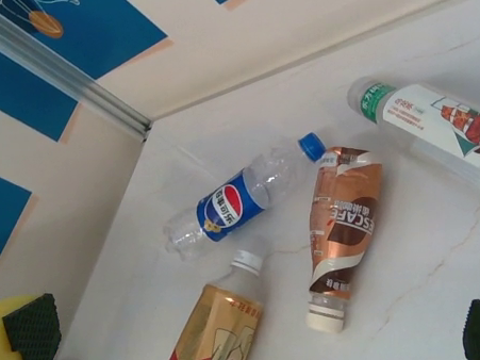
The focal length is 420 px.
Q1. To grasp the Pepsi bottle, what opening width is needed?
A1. The Pepsi bottle: about 50 millimeters.

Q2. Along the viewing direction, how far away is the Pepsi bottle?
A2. That's 474 millimeters.

